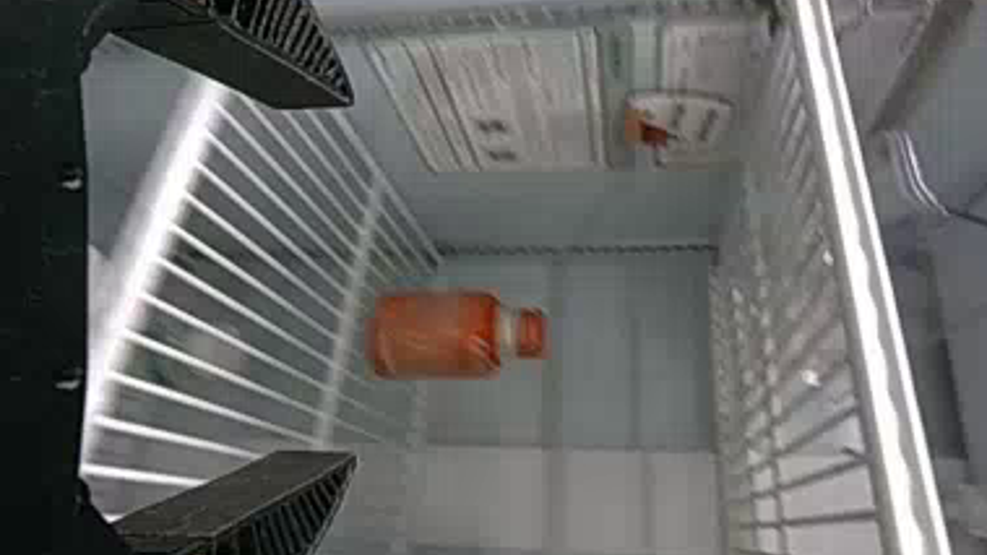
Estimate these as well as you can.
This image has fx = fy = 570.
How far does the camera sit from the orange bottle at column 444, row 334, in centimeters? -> 40.2 centimeters
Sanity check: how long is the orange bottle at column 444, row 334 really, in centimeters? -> 12.5 centimeters
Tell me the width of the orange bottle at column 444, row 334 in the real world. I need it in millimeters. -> 61 millimeters
